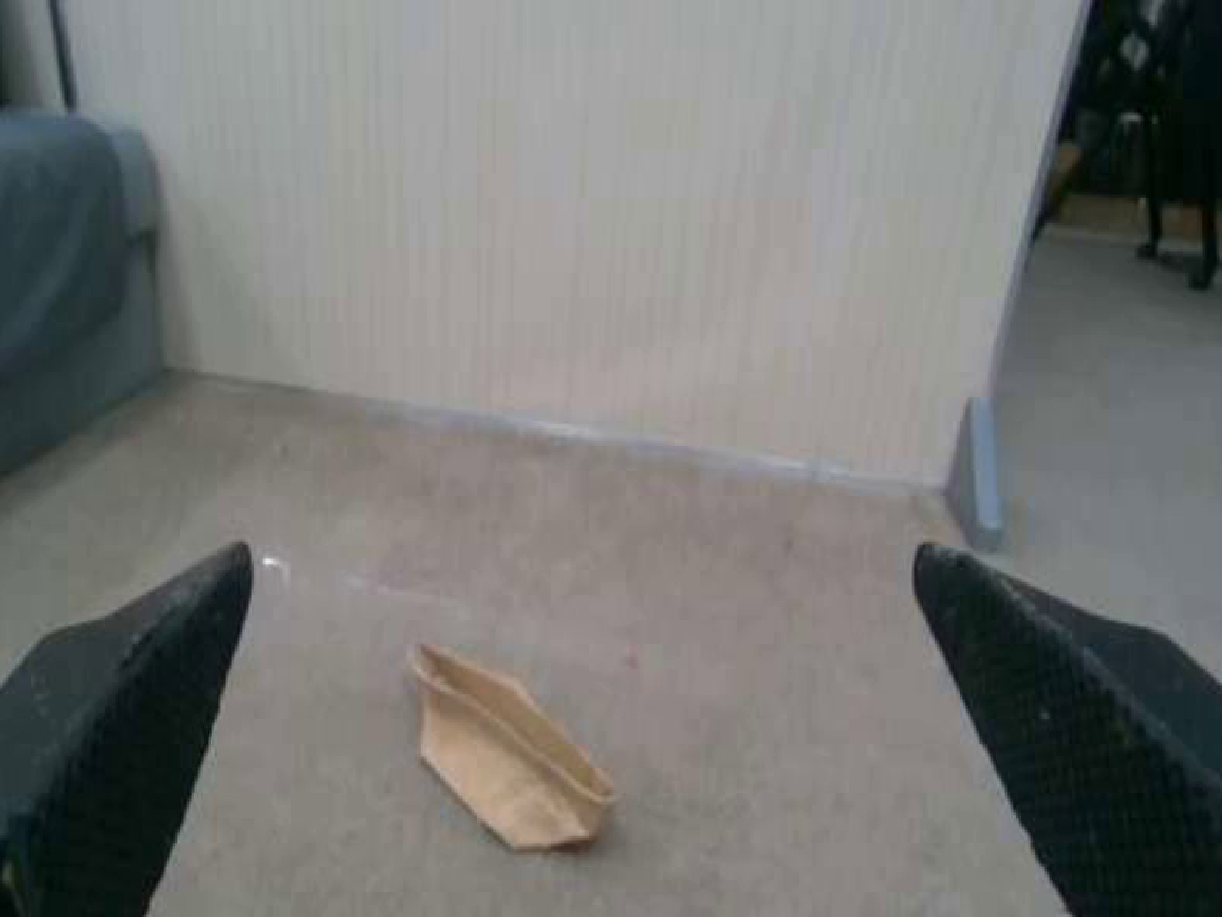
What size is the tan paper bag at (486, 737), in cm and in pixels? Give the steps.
Real size: about 20.5 cm
Edge pixels: (411, 654), (582, 841)
Apparent size = sqrt((582 - 411)^2 + (841 - 654)^2) = 253 px
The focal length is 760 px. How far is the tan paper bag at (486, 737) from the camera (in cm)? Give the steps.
Distance from the camera = focal length * real size / apparent size = 760 * 20.5 / 253 = 61.6 cm
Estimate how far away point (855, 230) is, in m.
0.955
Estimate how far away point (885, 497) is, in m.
1.037
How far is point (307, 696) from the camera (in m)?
0.645
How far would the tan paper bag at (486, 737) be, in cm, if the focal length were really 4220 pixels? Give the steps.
Distance from the camera = focal length * real size / apparent size = 4220 * 20.5 / 253 = 341.9 cm
